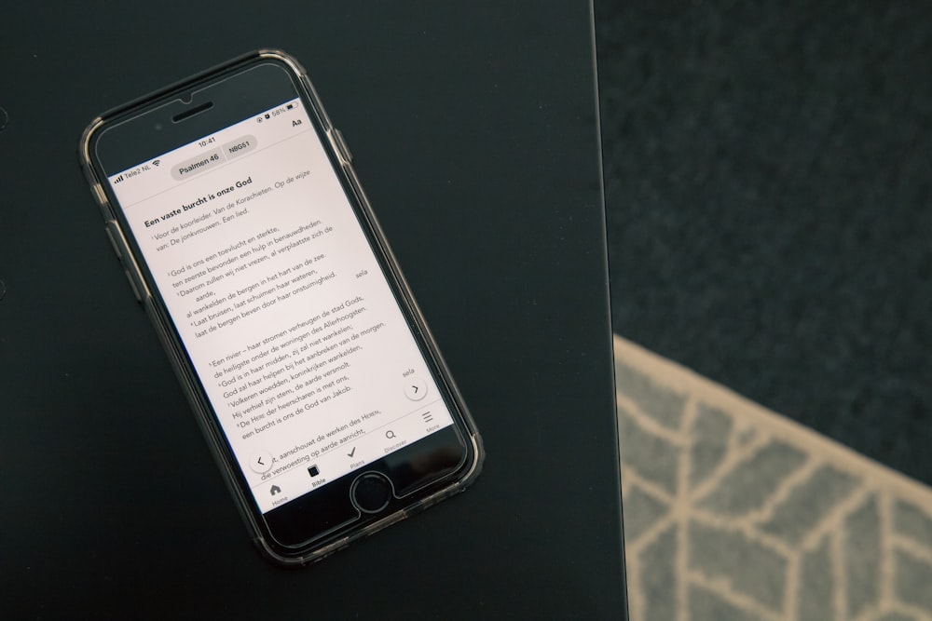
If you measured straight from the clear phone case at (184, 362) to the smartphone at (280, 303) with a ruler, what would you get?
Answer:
32mm.
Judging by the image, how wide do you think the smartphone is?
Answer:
69mm.
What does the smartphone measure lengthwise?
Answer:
138mm.
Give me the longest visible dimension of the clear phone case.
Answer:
138mm.
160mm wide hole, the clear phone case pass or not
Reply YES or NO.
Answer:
YES.
